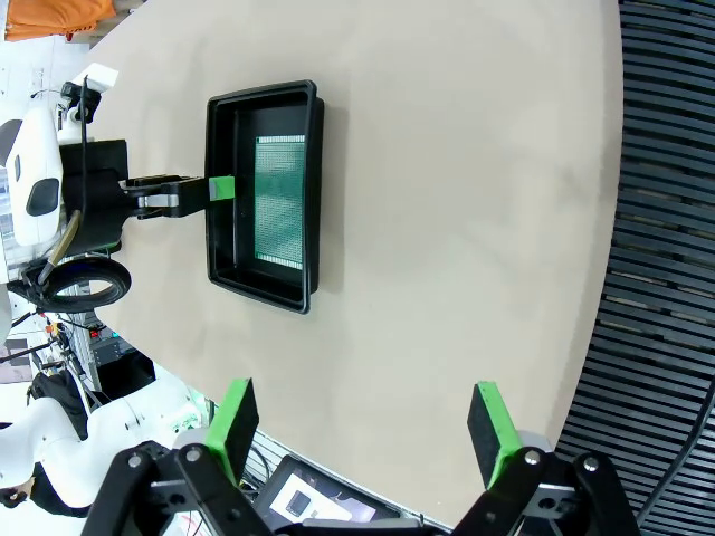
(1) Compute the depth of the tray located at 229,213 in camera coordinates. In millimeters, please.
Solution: approx. 388 millimeters
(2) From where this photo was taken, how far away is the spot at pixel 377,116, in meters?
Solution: approx. 0.282 meters
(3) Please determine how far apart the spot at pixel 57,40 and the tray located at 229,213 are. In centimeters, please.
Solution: approx. 338.0 centimeters
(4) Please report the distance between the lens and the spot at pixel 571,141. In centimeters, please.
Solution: approx. 20.9 centimeters
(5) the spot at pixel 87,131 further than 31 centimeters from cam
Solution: yes
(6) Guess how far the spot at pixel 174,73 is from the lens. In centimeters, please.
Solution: approx. 42.1 centimeters
